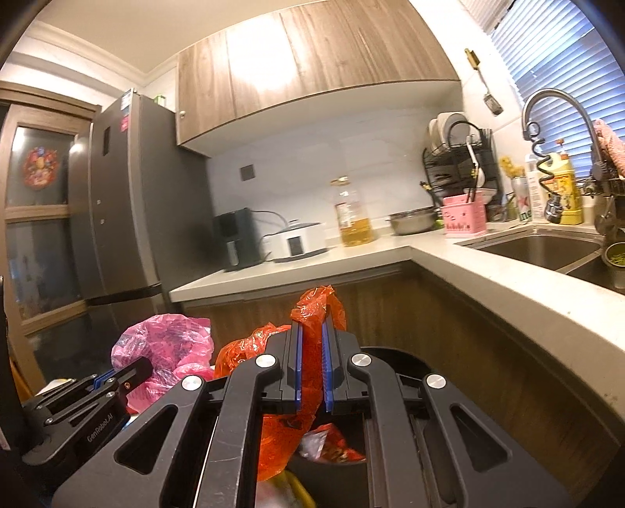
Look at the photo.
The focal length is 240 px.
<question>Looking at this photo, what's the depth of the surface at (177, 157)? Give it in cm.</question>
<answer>110.7 centimeters</answer>
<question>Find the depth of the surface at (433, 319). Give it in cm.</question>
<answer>69.4 centimeters</answer>
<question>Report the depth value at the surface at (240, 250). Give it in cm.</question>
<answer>120.2 centimeters</answer>
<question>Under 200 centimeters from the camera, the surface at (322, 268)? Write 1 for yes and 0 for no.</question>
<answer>1</answer>
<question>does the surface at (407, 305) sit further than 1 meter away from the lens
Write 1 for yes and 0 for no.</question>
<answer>0</answer>
